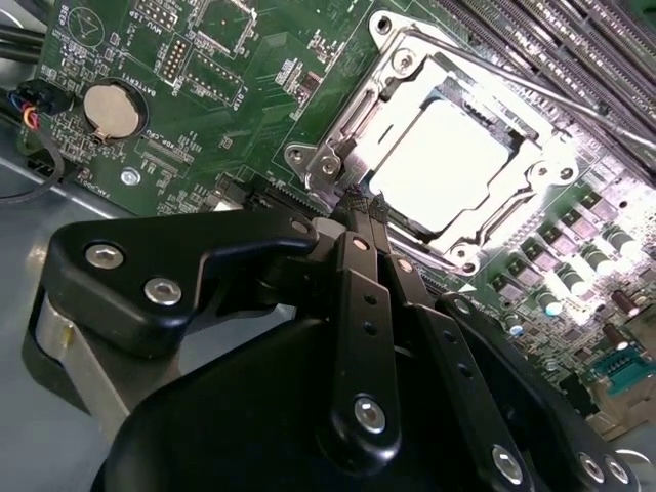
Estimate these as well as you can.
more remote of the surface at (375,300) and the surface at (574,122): surface at (574,122)
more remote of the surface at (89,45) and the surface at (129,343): surface at (89,45)
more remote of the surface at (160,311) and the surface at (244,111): surface at (244,111)
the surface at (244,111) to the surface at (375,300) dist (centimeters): 9.7
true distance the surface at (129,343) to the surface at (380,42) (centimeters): 12.3
